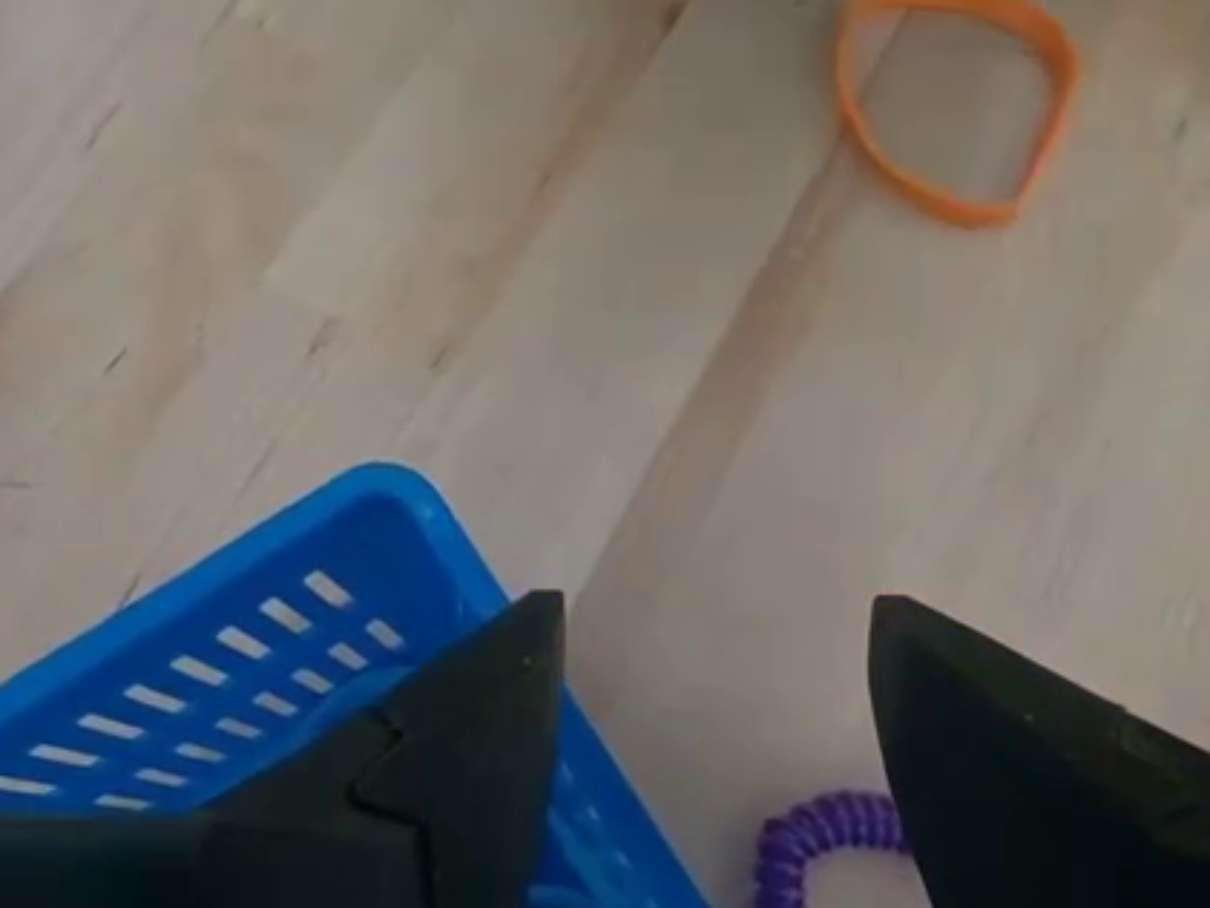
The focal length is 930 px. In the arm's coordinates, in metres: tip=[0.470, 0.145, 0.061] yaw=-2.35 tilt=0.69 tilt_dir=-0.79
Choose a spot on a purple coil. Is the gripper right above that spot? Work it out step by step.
Purple coil: at (794, 840)
Where the gripper would land: (701, 684)
Gap right in the image ≈ 0.016 m
Gap up in the image ≈ -0.028 m
Image right, in the arm's axes = (cos(yaw), sin(yaw)) = (cos(-2.35), sin(-2.35)) = (-0.703, -0.711)
Image up, in the arm's axes = (-sin(yaw), cos(yaw)) = (0.711, -0.703)
Move = gap right × image right + gap up × image up = 0.016 × (-0.703, -0.711) + (-0.028) × (0.711, -0.703) = (-0.031, 0.008) m
New position = tip + move = (0.470, 0.145) + (-0.031, 0.008) = (0.439, 0.153) m
Length of the move = √((-0.031)² + 0.008²) = 0.032 m
Lined up (within 0.02 m)? 0.032 ≥ 0.02, so no
